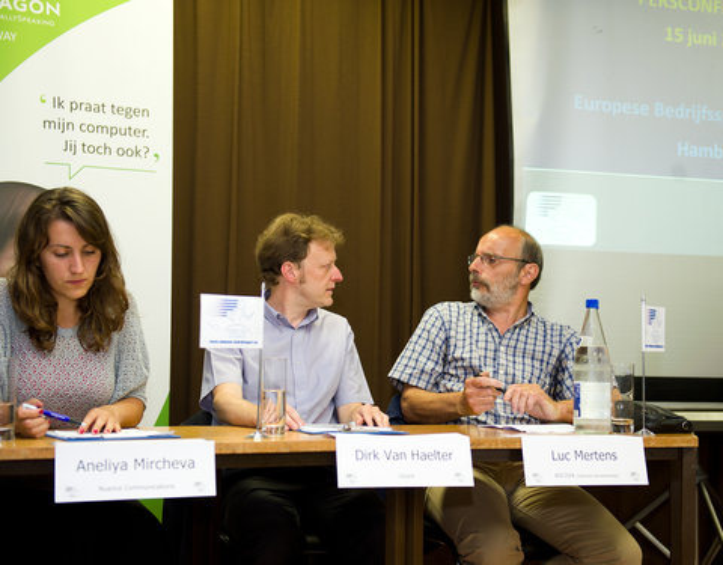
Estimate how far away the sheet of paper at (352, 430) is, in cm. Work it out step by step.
Edge pixels: (298, 431), (401, 431)
Real size ~ 22.5 cm
Size in the image = 401 - 298 = 103 px
Focal length ~ 1820 px
Depth = focal length * real size / size in the image = 1820 * 22.5 / 103 = 397.6 cm
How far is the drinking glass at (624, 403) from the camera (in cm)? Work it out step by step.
Edge pixels: (624, 364), (623, 433)
Real size ~ 15.7 cm
Size in the image = sqrt((624 - 623)**2 + (433 - 364)**2) = 69 px
Depth = focal length * real size / size in the image = 1820 * 15.7 / 69 = 414.1 cm
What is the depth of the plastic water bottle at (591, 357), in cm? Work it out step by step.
Edge pixels: (593, 298), (593, 432)
Real size ~ 30.2 cm
Size in the image = 432 - 298 = 134 px
Depth = focal length * real size / size in the image = 1820 * 30.2 / 134 = 410.2 cm
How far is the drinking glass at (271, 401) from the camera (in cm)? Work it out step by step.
Edge pixels: (273, 356), (271, 436)
Real size ~ 17.1 cm
Size in the image = sqrt((273 - 271)**2 + (436 - 356)**2) = 80 px
Depth = focal length * real size / size in the image = 1820 * 17.1 / 80 = 389.0 cm
